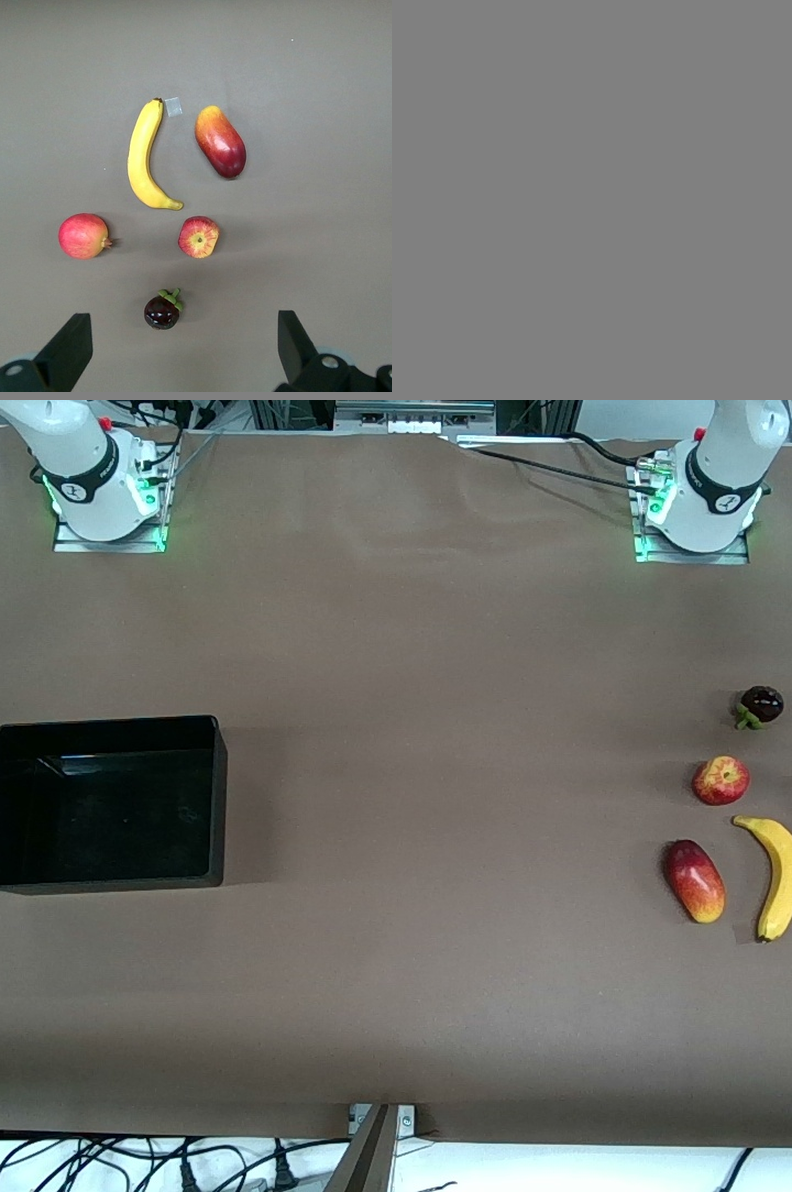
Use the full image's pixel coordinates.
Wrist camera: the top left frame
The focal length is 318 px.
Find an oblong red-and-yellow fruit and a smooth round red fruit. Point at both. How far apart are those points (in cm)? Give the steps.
Oblong red-and-yellow fruit: pixel (220, 141), depth: about 49.7 cm
Smooth round red fruit: pixel (84, 237), depth: about 51.1 cm
Gap in the image plane: about 26.7 cm
Depth gap = 51.1 - 49.7 = 1.4 cm
Straight-line distance = sqrt(gap in the image plane^2 + depth gap^2) = sqrt(26.7^2 + 1.4^2) = 26.7 cm
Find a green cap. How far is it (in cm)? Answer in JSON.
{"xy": [172, 299], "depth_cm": 55.3}
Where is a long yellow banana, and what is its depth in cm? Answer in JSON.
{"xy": [143, 156], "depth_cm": 52.3}
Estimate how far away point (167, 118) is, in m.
0.545
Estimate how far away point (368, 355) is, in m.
0.595
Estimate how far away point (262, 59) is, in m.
0.531
